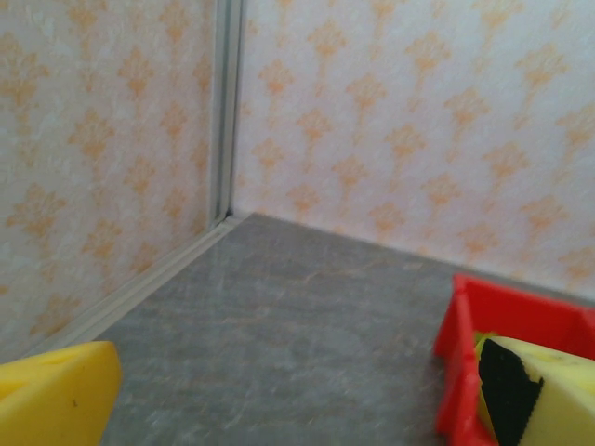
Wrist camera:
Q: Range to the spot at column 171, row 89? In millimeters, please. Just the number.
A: 481
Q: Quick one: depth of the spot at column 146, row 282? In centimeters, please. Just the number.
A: 43.2
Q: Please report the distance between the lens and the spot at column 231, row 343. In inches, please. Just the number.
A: 13.8
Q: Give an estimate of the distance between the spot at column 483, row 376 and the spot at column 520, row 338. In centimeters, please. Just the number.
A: 31.5
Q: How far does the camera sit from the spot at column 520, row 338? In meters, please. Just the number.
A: 0.347
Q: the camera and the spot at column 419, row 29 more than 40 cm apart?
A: Yes.
